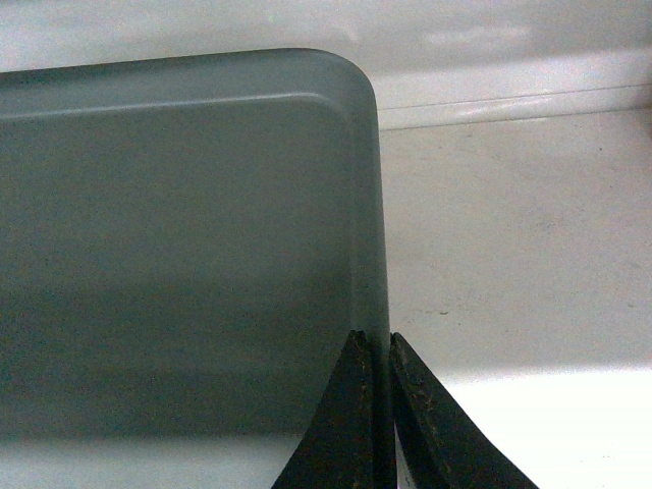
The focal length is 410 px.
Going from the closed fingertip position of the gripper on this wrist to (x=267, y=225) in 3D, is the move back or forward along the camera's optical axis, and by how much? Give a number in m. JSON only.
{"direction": "forward", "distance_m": 0.031}

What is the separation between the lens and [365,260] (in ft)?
0.364

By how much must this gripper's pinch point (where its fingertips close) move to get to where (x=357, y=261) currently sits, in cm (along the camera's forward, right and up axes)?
(1.6, -0.3, 2.0)

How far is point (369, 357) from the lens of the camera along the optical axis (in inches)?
3.41

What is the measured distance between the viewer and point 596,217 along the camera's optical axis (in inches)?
10.16

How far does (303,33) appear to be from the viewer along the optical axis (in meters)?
0.274

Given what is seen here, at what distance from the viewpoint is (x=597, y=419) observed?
182 millimetres

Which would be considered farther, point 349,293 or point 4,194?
point 4,194

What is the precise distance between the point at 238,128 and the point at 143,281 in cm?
6.9

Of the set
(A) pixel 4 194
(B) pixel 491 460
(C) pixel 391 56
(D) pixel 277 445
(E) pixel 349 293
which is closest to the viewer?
(B) pixel 491 460

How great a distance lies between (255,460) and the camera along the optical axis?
0.094 m

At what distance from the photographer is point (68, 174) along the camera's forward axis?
0.155 m

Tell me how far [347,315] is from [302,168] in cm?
5.9

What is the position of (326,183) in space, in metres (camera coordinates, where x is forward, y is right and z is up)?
(0.140, -0.003, 0.023)

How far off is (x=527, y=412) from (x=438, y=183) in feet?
0.538

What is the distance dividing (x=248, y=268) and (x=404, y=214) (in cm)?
17.5

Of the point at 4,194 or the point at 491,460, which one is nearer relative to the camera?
the point at 491,460

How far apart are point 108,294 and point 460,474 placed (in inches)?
4.33

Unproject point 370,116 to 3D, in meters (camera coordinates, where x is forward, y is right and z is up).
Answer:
(0.138, 0.012, 0.046)

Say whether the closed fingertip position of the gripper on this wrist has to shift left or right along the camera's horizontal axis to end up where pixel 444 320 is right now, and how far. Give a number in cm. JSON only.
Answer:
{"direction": "right", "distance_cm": 5.1}

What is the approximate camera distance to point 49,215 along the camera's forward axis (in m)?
0.144

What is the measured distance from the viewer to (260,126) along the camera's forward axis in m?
0.157

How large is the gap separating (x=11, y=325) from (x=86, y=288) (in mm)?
23

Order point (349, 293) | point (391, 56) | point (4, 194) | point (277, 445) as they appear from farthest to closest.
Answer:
point (391, 56) → point (4, 194) → point (349, 293) → point (277, 445)

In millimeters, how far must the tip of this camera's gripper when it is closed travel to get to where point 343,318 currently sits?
14

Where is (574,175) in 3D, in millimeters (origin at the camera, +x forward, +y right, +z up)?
(284, 167, 53)

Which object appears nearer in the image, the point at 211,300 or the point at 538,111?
the point at 211,300
